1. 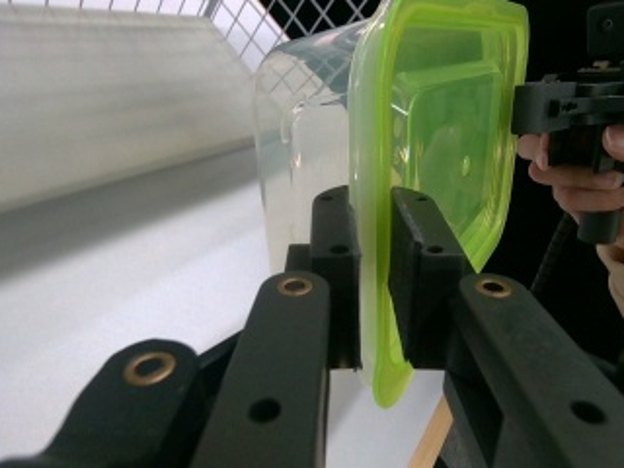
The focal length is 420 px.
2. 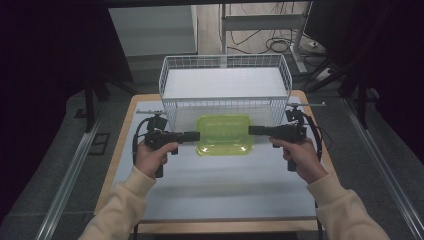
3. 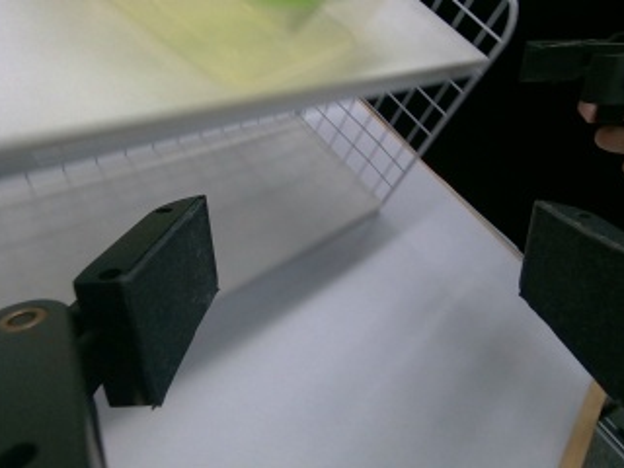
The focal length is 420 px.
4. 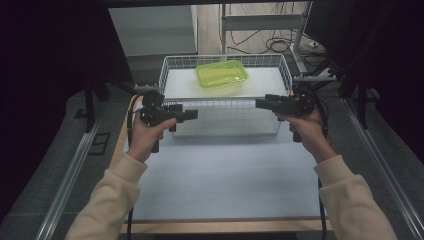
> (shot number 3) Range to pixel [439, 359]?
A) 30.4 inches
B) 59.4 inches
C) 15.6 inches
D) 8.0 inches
C)
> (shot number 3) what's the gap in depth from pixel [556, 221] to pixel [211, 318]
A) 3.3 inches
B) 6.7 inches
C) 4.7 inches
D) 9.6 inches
D)
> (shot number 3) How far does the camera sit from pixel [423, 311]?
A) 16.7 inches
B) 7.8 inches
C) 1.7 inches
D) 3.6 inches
A)
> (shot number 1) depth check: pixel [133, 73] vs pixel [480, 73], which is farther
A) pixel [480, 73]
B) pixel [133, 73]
B)
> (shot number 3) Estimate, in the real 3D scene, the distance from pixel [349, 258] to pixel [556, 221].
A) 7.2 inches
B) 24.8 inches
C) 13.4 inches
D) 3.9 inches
C)
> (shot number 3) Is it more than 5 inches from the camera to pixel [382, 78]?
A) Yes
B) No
A)
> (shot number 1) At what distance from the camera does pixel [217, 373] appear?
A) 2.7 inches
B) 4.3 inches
A)
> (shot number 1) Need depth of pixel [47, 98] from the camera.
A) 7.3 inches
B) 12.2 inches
B)
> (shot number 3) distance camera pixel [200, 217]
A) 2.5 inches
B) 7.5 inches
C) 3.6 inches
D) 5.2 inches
C)
